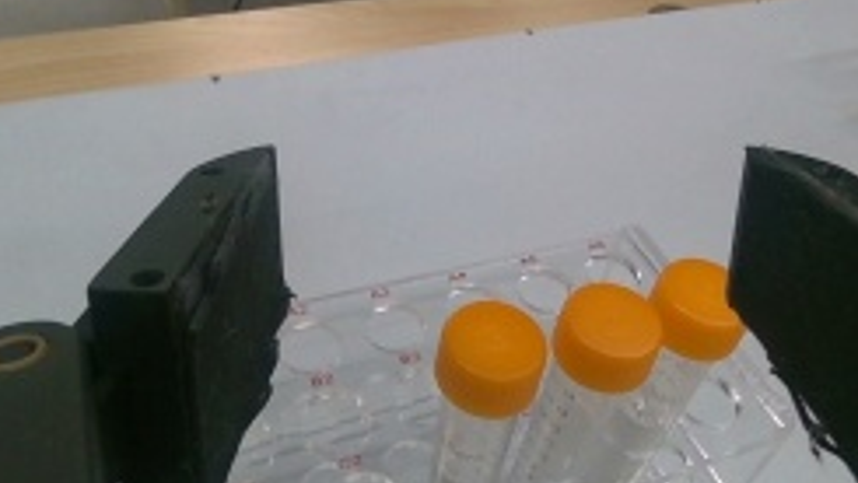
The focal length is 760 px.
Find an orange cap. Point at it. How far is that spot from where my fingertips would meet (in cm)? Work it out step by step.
Where the fingertips would meet: pixel (497, 202), depth ≈ 11.2 cm
Orange cap: pixel (495, 351), depth ≈ 14.4 cm
Ahead = object depth - fingertip depth = 14.4 - 11.2 = 3.2 cm
Right of the fingertips ≈ 0.3 cm
Down from the fingertips ≈ 2.9 cm
Distance = sqrt(ahead^2 + right^2 + down^2) = sqrt(3.2^2 + 0.3^2 + 2.9^2) = 4.3 cm
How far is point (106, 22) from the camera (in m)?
1.72
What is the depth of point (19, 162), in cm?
34.6
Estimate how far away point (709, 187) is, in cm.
38.8
